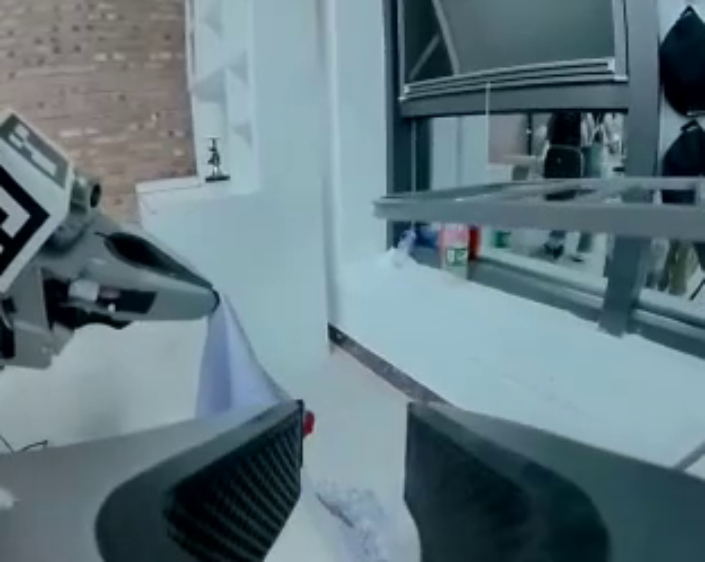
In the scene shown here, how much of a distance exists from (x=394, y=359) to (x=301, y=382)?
0.380 metres

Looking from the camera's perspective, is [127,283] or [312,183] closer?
[127,283]

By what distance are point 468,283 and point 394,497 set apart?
743 mm

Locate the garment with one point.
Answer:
[229,346]

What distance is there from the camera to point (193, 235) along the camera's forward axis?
972mm

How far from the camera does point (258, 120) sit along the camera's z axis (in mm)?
985

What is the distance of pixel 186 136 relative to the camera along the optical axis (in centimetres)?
178.0

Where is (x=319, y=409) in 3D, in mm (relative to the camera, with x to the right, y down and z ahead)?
(-116, 462, 1207)

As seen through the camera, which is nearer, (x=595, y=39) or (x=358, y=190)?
(x=595, y=39)

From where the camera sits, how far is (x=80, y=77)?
4.338 feet

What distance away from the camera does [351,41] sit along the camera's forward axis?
107.2 centimetres

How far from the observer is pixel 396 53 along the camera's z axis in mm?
1154

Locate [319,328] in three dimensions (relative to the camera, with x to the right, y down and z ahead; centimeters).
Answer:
(-13.3, 19.4, 139.8)

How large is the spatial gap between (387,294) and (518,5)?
1.125 meters

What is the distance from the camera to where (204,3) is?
3.866ft

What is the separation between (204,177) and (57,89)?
0.962 meters

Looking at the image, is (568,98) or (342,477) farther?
(342,477)

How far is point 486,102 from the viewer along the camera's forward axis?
95.7cm
